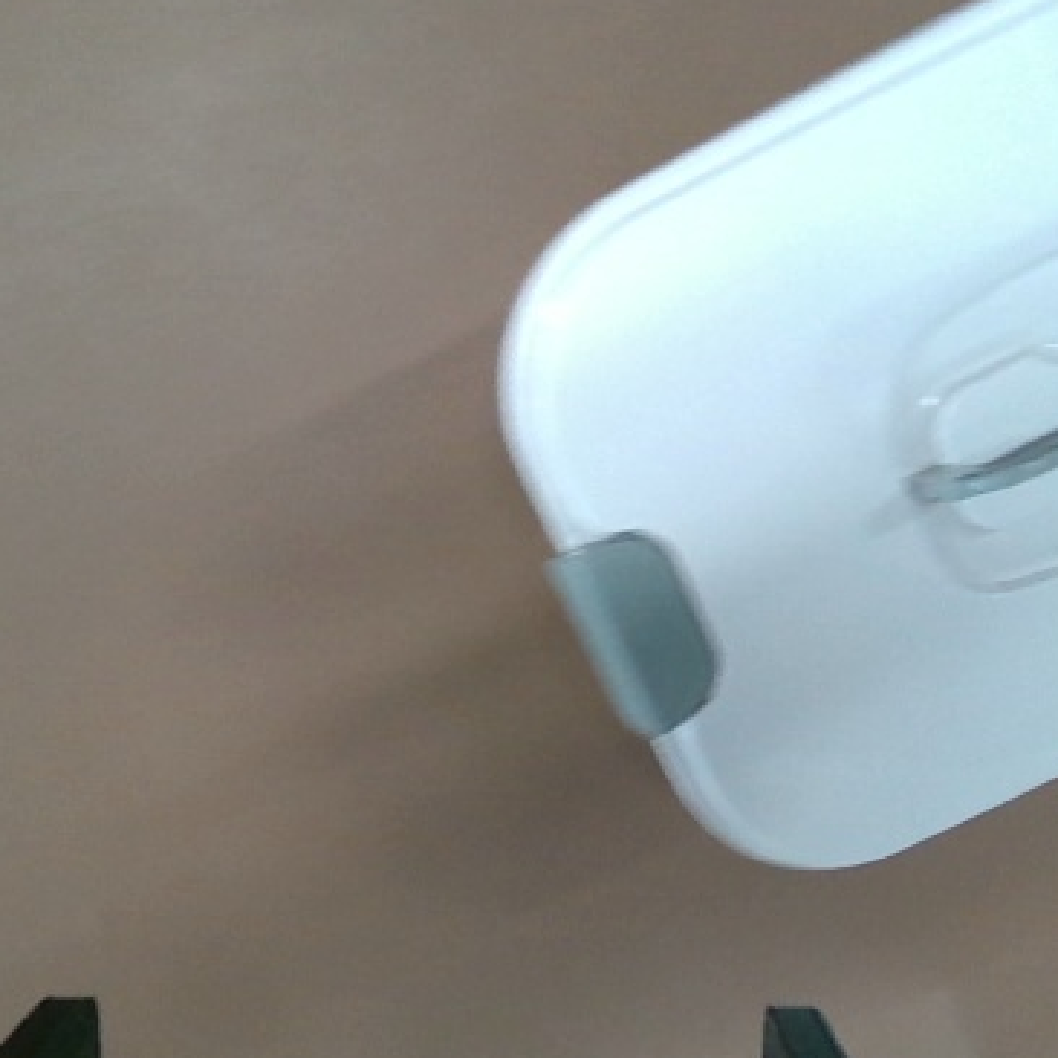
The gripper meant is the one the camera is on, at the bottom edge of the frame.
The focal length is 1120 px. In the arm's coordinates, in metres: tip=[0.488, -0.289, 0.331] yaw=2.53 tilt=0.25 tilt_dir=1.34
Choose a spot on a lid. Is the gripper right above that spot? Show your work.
Lid: pixel (964, 420)
Going straight down, the gripper lands at: (406, 510)
Gap right in the picture ≈ 0.170 m
Gap up in the picture ≈ 0.055 m
Picture right, in the arm's axes = (cos(yaw), sin(yaw)) = (cos(2.53), sin(2.53)) = (-0.819, 0.574)
Picture up, in the arm's axes = (-sin(yaw), cos(yaw)) = (-0.574, -0.819)
Move = gap right × picture right + gap up × picture up = 0.170 × (-0.819, 0.574) + 0.055 × (-0.574, -0.819) = (-0.171, 0.053) m
Goal = tip + move = (0.488, -0.289) + (-0.171, 0.053) = (0.317, -0.236) m
Distance to move = √((-0.171)² + 0.053²) = 0.179 m
Lined up (within 0.02 m)? 0.179 ≥ 0.02, so no
